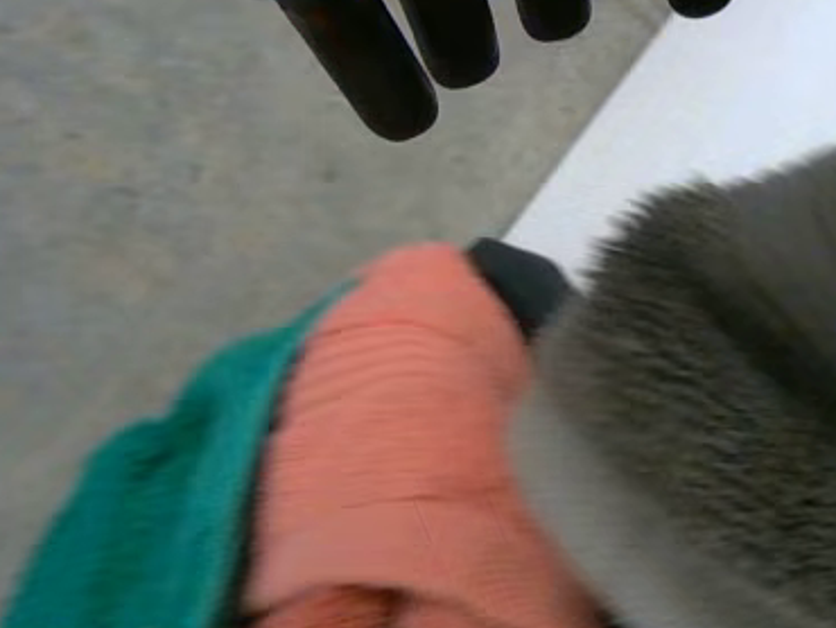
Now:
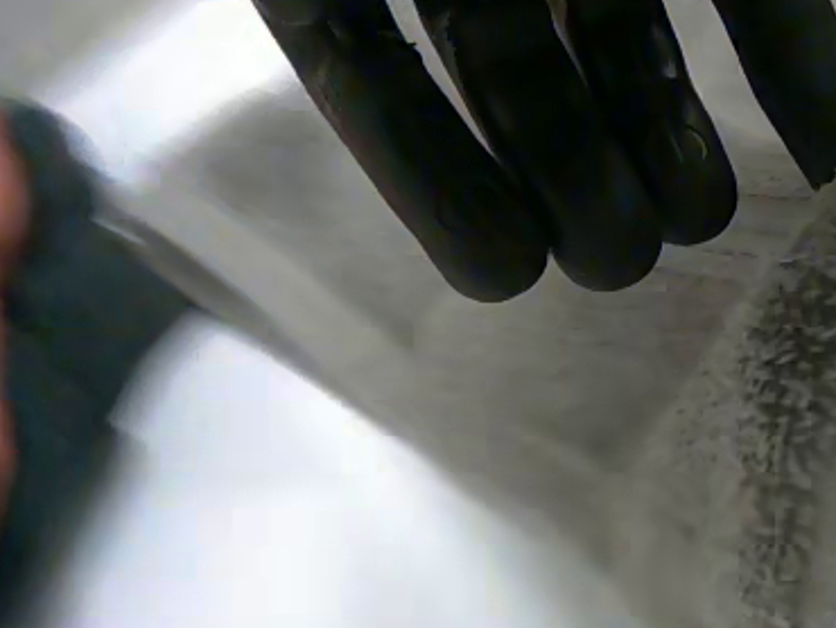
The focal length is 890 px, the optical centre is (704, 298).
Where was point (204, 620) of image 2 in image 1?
out of view
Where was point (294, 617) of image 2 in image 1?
out of view
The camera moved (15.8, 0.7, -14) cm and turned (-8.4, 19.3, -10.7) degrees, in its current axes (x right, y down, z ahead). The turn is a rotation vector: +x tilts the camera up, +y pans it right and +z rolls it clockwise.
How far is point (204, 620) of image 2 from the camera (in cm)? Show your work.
In image 1: out of view, so can't triangulate
Depth by eye ≈ 25.6 cm
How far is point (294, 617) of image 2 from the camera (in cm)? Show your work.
In image 1: out of view, so can't triangulate
Depth by eye ≈ 24.6 cm
